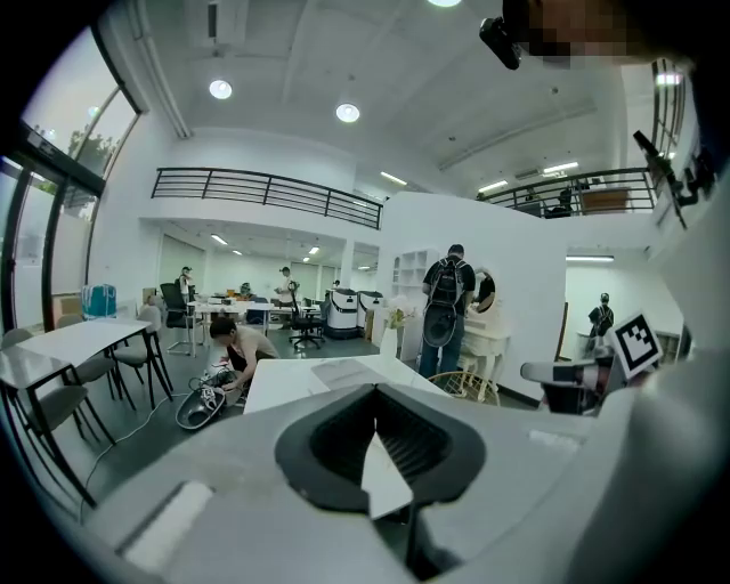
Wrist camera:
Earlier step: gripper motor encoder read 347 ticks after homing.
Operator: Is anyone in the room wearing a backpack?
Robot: Yes, the person standing near the oval mirror has one on.
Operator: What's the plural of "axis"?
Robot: Axes
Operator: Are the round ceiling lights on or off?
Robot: Switched on
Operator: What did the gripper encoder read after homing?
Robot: It read 347 ticks.
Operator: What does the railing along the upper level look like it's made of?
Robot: It looks like dark painted metal.
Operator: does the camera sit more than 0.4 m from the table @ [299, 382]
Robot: Yep
